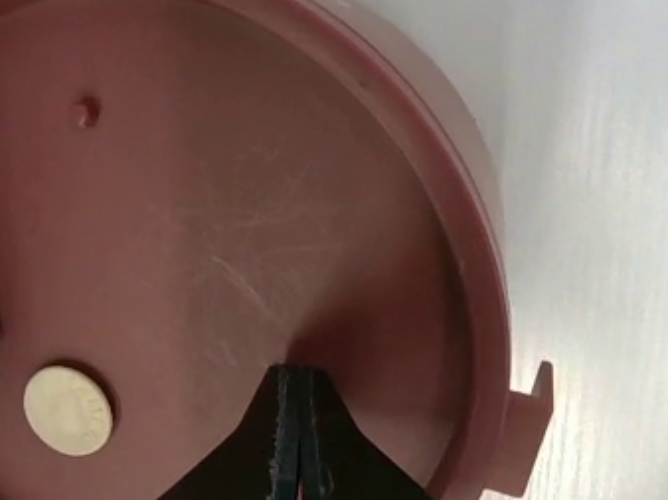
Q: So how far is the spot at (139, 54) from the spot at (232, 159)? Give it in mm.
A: 25 millimetres
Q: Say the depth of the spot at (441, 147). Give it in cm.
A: 12 centimetres
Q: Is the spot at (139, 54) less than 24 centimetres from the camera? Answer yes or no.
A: yes
